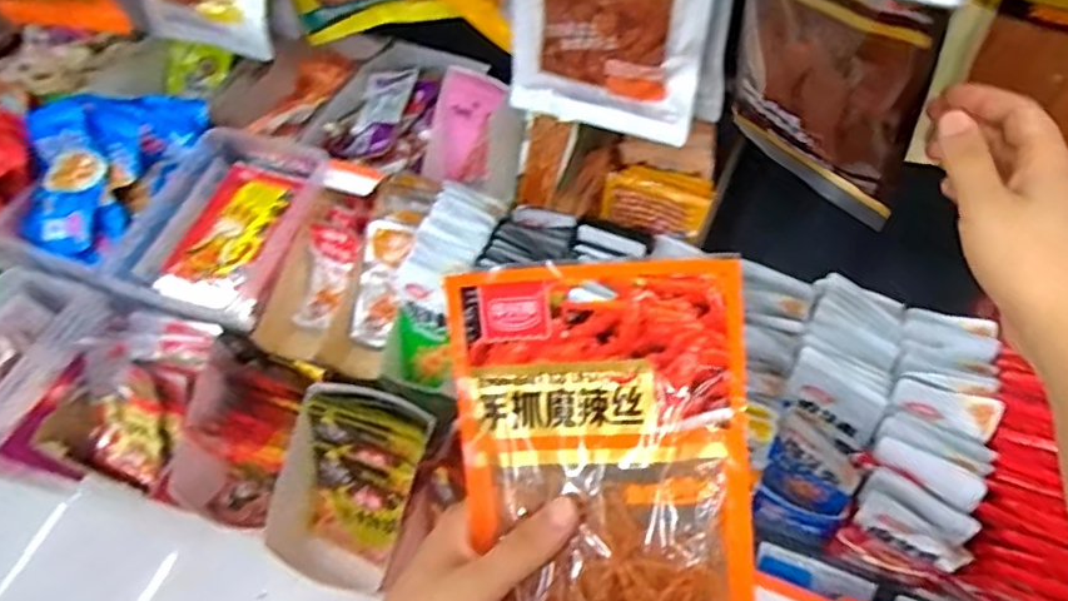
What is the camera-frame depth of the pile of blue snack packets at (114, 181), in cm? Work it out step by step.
Edge pixels: (24, 126), (210, 126)
Actual size across the line of sight ≈ 19.9 cm
Apparent size = 210 - 24 = 186 px
Focal length ≈ 700 px
Depth = focal length · actual size / apparent size = 700 · 19.9 / 186 = 74.9 cm
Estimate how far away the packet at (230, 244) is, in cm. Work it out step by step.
Edge pixels: (270, 169), (205, 311)
Actual size across the line of sight ≈ 16.1 cm
Apparent size = √((270 - 205)² + (311 - 169)²) = 156 px
Depth = focal length · actual size / apparent size = 700 · 16.1 / 156 = 72.2 cm
